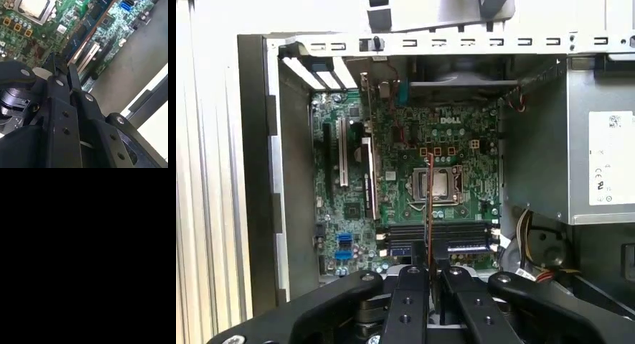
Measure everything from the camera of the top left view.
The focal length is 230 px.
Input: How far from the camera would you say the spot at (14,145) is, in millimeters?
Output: 73 millimeters or so.
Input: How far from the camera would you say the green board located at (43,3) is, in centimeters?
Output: Estimated at 33.1 centimeters.
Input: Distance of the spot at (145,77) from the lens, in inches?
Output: Close to 11.7 inches.
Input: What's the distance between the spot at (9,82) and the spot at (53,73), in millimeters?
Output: Estimated: 45 millimeters.
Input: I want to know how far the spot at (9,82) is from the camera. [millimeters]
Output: The depth is 97 millimeters.
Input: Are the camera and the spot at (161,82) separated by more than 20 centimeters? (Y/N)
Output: Y
